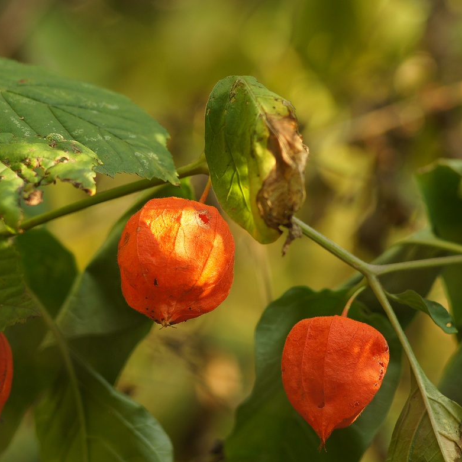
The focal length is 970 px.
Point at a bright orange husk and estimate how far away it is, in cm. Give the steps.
Location: (176, 259)
Endpoints: (164, 325), (186, 200)
Size in pixels = √((186 − 164)² + (325 − 200)²) = 127 px
Actual size ≈ 4.6 cm
Distance from the camera = focal length × actual size / size in pixels = 970 × 4.6 / 127 = 35.1 cm
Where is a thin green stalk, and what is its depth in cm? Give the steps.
Location: (111, 194)
Endpoints: (20, 226), (206, 165)
Size in pixels = √((206 − 20)² + (226 − 165)²) = 196 px
Actual size ≈ 7.6 cm
Distance from the camera = focal length × actual size / size in pixels = 970 × 7.6 / 196 = 37.6 cm
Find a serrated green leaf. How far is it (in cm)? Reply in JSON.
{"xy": [25, 127], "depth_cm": 37.7}
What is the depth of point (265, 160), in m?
0.333
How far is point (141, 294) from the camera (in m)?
0.355
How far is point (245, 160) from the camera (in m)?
0.343
